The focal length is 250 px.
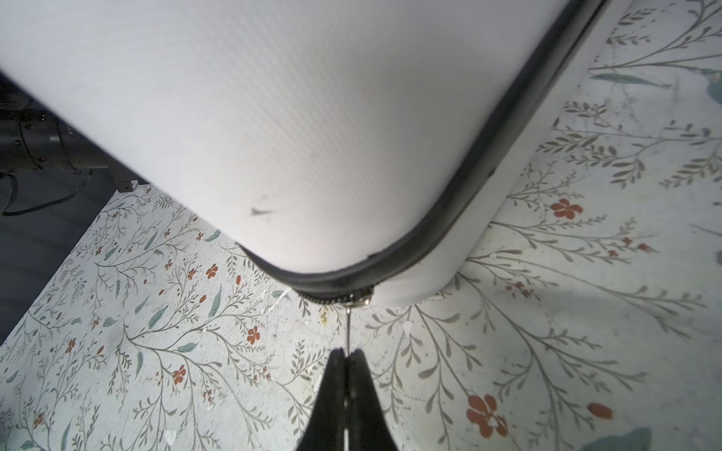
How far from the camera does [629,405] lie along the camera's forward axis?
0.379 ft

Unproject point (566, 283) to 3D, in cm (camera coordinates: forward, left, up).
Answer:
(14.5, -12.6, -3.4)

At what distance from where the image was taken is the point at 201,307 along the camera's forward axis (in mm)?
269

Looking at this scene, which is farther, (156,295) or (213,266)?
(156,295)

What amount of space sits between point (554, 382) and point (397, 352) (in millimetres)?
83

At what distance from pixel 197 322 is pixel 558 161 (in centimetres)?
34.4

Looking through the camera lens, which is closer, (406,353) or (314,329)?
(406,353)

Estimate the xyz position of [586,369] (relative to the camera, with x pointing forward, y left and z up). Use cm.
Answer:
(12.7, -12.0, -7.0)

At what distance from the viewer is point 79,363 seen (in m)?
0.320

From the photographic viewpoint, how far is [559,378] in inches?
5.08

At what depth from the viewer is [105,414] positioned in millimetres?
259

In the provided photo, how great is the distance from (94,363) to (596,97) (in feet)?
1.850

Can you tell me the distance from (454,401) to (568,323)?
0.074 metres

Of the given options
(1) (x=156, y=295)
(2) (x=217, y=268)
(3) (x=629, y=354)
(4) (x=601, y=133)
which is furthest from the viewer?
(1) (x=156, y=295)

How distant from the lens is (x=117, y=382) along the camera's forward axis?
0.898 feet

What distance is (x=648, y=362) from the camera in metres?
0.119

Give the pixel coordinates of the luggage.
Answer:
(273, 117)

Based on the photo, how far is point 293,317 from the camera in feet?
0.705
